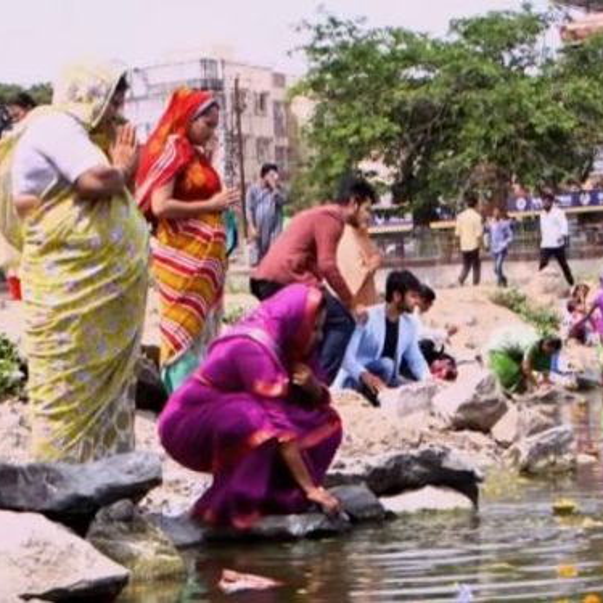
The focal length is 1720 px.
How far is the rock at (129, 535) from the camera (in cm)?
634.8
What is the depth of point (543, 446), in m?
9.398
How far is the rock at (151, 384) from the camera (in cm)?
967.2
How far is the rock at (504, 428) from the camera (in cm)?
1069.5
